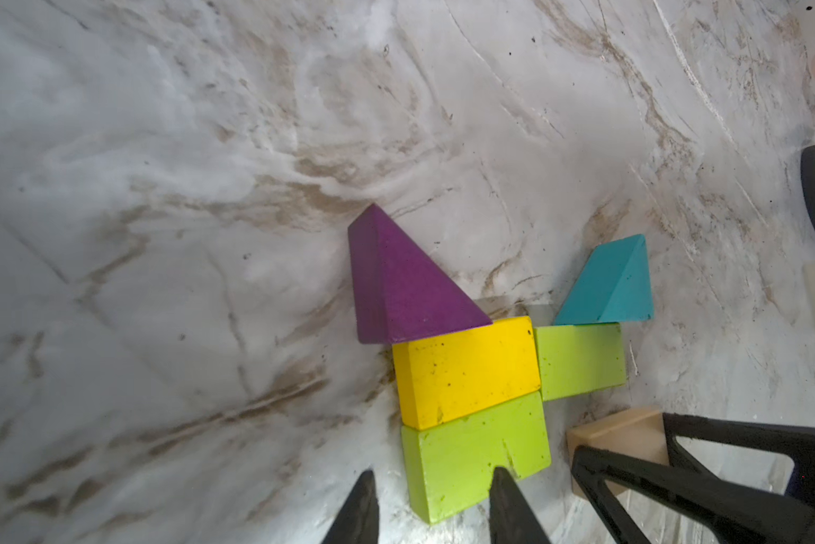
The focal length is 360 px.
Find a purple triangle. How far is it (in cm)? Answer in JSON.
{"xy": [398, 284], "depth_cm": 11.0}
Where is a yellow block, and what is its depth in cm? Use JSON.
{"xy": [464, 367], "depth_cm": 13.5}
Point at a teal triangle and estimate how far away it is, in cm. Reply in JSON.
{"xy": [612, 284], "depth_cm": 16.8}
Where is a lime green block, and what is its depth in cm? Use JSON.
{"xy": [580, 359], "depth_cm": 16.7}
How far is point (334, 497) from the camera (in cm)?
12.1
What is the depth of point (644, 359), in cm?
21.6
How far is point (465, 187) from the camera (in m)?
0.165
